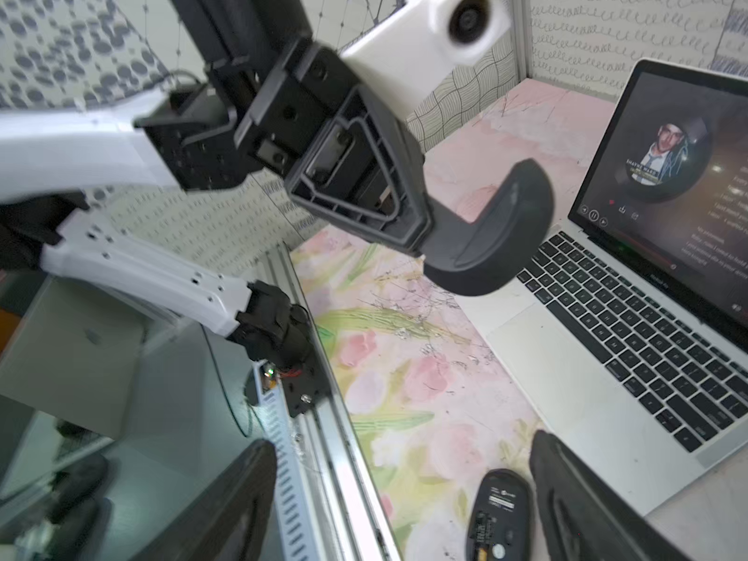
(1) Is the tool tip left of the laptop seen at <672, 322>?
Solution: yep
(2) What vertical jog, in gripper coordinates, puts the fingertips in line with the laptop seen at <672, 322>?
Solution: Move the gripper 0.125 m down.
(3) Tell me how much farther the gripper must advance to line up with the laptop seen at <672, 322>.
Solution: Roughly 0.243 m ahead of the tips.
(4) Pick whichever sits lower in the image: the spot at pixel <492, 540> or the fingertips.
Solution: The spot at pixel <492, 540> is lower in the image.
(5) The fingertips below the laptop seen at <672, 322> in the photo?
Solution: Yep.
